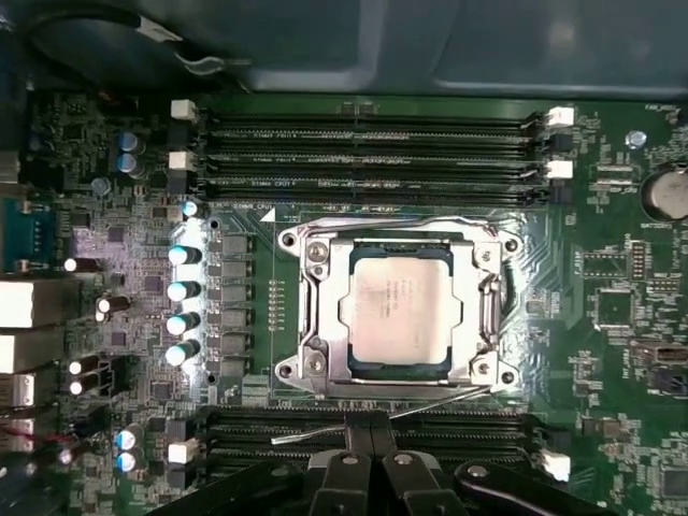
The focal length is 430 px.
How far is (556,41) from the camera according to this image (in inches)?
5.45

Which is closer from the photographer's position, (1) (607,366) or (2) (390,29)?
(2) (390,29)

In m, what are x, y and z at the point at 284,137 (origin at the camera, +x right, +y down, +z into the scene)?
(-0.024, -0.053, 0.179)

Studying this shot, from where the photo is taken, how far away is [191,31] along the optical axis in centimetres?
14.2

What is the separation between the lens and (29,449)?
6.60 inches

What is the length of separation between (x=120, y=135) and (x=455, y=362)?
16.6cm

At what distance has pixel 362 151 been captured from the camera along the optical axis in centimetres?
17.9

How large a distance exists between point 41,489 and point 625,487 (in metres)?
0.25

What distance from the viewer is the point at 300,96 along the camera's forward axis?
0.18 meters

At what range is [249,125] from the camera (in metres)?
0.18

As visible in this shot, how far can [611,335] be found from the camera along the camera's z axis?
180 millimetres

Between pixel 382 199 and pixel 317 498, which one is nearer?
pixel 317 498

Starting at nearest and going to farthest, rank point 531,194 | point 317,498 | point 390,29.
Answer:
point 317,498
point 390,29
point 531,194

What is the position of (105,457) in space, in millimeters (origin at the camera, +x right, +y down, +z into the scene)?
(-102, 84, 182)

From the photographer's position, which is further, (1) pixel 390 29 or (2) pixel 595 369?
(2) pixel 595 369

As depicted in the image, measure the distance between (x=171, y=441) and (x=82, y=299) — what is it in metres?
0.07

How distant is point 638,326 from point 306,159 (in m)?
0.16

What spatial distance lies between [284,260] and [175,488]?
0.324 ft

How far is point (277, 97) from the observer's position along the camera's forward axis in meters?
0.18

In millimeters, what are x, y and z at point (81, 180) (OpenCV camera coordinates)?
(-112, -36, 182)

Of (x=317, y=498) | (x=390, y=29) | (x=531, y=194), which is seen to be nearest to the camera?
(x=317, y=498)

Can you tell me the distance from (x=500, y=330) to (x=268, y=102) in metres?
0.14

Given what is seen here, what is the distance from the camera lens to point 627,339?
7.10 inches
